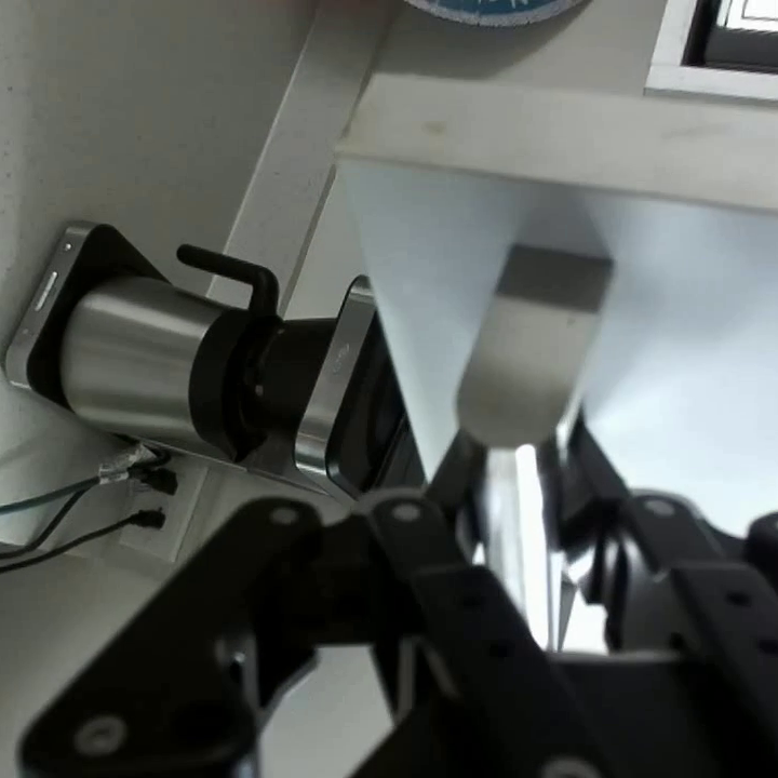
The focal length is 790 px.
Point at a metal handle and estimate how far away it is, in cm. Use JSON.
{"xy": [232, 268], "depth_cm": 75.0}
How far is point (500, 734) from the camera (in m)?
0.074
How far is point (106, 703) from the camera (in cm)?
8.5
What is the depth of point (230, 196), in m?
1.040
